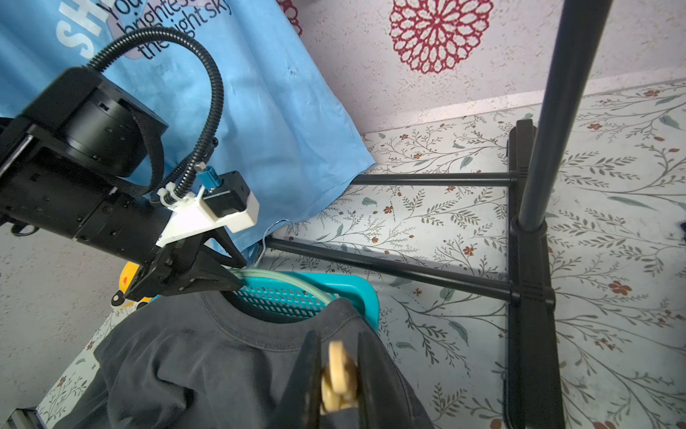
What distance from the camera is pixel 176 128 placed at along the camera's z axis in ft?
1.170

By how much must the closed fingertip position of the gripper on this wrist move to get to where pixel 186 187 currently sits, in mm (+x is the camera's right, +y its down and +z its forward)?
(-126, -68, 101)

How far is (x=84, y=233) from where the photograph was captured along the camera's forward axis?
196 millimetres

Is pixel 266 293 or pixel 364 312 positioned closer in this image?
pixel 364 312

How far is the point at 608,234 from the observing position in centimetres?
27.4

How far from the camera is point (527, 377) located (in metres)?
0.204

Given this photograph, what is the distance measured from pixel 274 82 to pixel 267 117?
0.168ft

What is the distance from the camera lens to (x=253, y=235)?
0.434 metres

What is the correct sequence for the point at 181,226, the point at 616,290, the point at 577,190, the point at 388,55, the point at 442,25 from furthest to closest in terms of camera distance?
the point at 388,55
the point at 442,25
the point at 577,190
the point at 616,290
the point at 181,226

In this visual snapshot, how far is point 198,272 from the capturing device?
0.239m

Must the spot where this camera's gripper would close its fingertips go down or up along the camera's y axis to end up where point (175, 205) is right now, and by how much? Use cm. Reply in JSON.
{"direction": "up", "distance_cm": 5.4}

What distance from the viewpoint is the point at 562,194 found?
0.322m

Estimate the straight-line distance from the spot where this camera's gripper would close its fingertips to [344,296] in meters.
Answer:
0.162

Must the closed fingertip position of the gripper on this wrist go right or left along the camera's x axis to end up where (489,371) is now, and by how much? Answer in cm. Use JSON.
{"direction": "right", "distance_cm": 15.1}

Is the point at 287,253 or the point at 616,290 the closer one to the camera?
the point at 616,290

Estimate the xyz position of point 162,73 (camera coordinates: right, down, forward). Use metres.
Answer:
(-0.236, -0.169, 0.317)

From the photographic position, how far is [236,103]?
1.171 feet

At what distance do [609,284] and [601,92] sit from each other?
333mm

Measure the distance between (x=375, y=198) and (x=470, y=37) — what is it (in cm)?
31.9

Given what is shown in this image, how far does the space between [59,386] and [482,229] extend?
83.3 cm

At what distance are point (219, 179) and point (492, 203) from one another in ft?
1.190

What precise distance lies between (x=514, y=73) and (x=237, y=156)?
524mm

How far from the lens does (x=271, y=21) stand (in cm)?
32.4

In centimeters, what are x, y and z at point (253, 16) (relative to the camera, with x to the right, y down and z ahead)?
(-11.5, -23.9, 31.7)

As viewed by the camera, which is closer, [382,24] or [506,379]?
[506,379]

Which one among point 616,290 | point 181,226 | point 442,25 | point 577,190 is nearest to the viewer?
point 181,226

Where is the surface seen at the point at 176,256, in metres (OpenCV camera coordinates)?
(-0.156, 0.042, 0.228)
